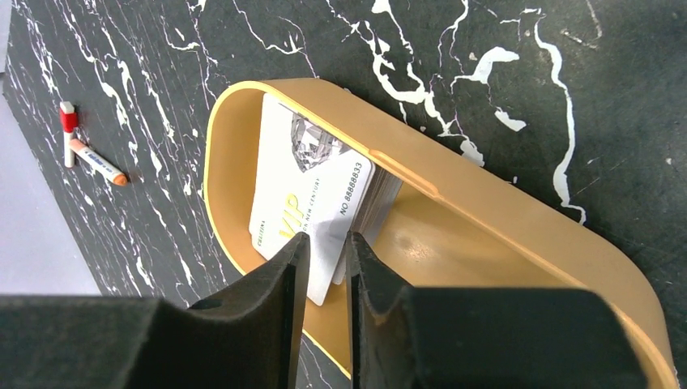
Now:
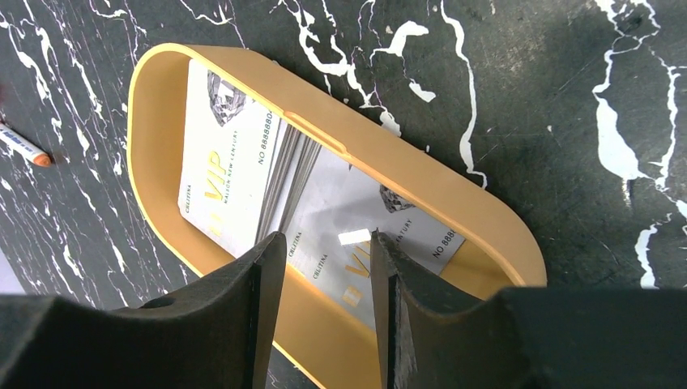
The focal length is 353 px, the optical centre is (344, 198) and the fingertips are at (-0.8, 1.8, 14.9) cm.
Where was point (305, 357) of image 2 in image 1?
out of view
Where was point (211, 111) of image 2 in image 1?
[292, 156]
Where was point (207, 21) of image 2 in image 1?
[278, 51]
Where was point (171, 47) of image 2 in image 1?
[251, 85]
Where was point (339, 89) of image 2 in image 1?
[415, 117]
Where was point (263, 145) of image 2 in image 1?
[347, 197]
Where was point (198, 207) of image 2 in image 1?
[270, 243]
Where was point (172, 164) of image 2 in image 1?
[244, 190]
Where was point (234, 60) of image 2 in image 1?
[312, 94]
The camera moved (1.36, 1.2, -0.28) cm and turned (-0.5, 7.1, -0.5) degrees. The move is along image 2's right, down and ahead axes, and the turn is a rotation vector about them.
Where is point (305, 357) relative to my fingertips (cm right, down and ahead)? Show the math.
Match in image 1: out of view, so can't triangulate
Depth ≈ 15.7 cm
Right of the camera = (x − centre x) × depth / focal length = (305 − 344) × 15.7 / 353 = -1.7 cm
Down from the camera = (y − centre y) × depth / focal length = (357 − 198) × 15.7 / 353 = 7.1 cm
Offset = (right, down, depth) − fingertips = (-1.7, 7.1, 15.7) − (-0.8, 1.8, 14.9) = (-0.9, 5.3, 0.8) cm
Between the fingers? no
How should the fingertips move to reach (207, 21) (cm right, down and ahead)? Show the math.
Match in image 1: (278, 51)
Lens distortion: small
Without the rotation = (278, 51) rotated by (0.5, -7.1, 0.5) degrees = (232, 42)
Parallax in x = 232 − 207 = 25 px
Pixels from centre = 232 − 344 = -112 px
Depth = (focal length × move right − pixels from centre × move ahead) / parallax = (353 × 1.36 − (-112) × (-0.28)) / 25 = (480.08 − 31.36) / 25 = 448.72 / 25 = 17.9 cm
Right of the camera = (x − centre x) × depth / focal length = (207 − 344) × 17.9 / 353 = -6.9 cm
Down from the camera = (y − centre y) × depth / focal length = (21 − 198) × 17.9 / 353 = -9.0 cm
Offset = (right, down, depth) − fingertips = (-6.9, -9.0, 17.9) − (-0.8, 1.8, 14.9) = (-6.1, -10.8, 3.0) cm
Between the fingers? no
